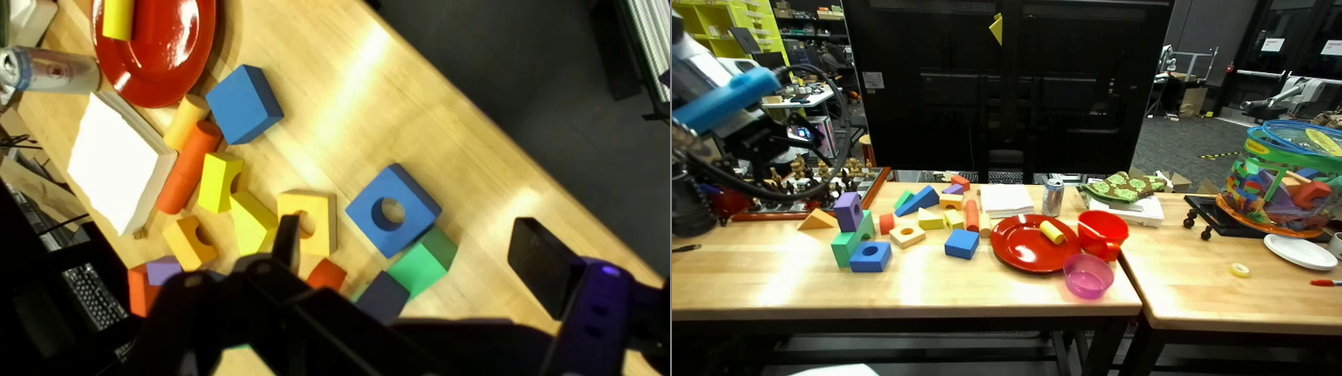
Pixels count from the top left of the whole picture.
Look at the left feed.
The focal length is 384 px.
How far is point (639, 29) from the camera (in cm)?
44.6
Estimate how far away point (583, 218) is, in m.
0.377
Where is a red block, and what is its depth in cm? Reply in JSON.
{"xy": [326, 273], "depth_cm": 49.4}
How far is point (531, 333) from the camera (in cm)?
9.1
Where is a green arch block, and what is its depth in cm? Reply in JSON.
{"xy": [421, 265], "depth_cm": 37.5}
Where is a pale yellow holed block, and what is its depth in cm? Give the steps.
Pixel: (320, 216)
Edge pixels: (306, 191), (306, 254)
Size in pixels = 254 − 191 = 63 px
Actual size ≈ 8.3 cm
Depth = focal length × actual size / size in pixels = 384 × 8.3 / 63 = 50.6 cm
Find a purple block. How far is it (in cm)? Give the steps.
Pixel: (384, 297)
Edge pixels: (368, 286), (400, 312)
Size in pixels = √((400 − 368)² + (312 − 286)²) = 41 px
Actual size ≈ 4.0 cm
Depth = focal length × actual size / size in pixels = 384 × 4.0 / 41 = 37.5 cm
